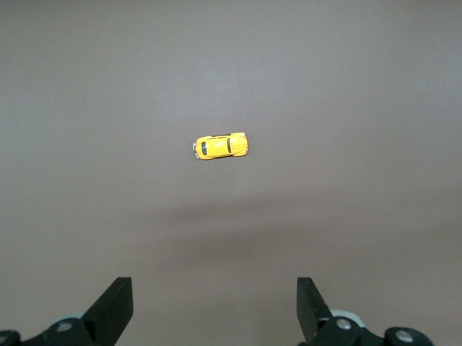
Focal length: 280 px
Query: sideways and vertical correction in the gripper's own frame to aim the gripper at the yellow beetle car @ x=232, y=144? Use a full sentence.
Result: In the gripper's frame, pointing the fingers straight at the yellow beetle car @ x=232, y=144 calls for a shift of 7 mm right and 90 mm up.
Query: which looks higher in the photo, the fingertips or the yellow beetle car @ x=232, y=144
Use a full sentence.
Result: In the photo, the yellow beetle car @ x=232, y=144 appears higher than the fingertips.
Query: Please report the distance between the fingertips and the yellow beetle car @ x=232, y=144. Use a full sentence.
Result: The distance from the fingertips to the yellow beetle car @ x=232, y=144 is 414 mm.
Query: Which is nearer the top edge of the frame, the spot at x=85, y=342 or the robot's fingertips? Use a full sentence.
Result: The robot's fingertips are closer to the top edge than the spot at x=85, y=342.
